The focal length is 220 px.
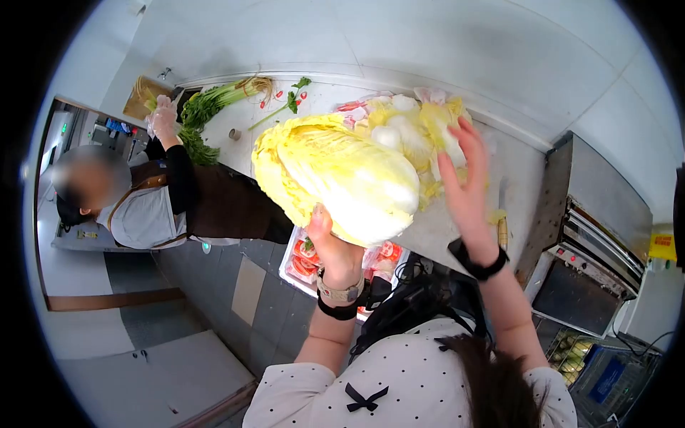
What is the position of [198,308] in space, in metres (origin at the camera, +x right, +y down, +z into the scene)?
(-1.923, 1.080, 1.946)

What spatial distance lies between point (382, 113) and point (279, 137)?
1.485 ft

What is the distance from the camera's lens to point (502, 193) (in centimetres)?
50.4

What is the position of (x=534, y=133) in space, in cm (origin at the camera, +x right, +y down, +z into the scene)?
(48.6, -23.5, 42.5)

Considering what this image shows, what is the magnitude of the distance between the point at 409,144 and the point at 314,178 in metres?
0.41

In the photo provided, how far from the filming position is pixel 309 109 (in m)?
0.69

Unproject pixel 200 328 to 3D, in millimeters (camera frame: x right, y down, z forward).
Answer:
(-1922, 1329, 1890)

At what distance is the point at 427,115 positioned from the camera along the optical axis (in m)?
0.50

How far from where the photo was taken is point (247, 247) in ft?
5.74

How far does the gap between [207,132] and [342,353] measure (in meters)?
1.12

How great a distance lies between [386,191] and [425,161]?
1.298ft

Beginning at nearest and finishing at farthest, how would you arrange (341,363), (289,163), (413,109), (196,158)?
(289,163), (341,363), (413,109), (196,158)

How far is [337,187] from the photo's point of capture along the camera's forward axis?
0.16 m

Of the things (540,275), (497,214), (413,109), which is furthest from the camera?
(413,109)

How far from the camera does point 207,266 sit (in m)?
1.92

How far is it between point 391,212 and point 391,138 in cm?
37.6

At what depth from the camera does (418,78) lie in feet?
1.63

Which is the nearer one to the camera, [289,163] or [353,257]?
[289,163]

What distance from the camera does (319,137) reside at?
0.519 feet

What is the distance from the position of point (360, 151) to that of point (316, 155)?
35 mm

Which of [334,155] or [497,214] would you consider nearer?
[334,155]

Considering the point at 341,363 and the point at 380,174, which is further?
the point at 341,363

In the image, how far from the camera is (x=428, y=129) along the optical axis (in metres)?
0.50
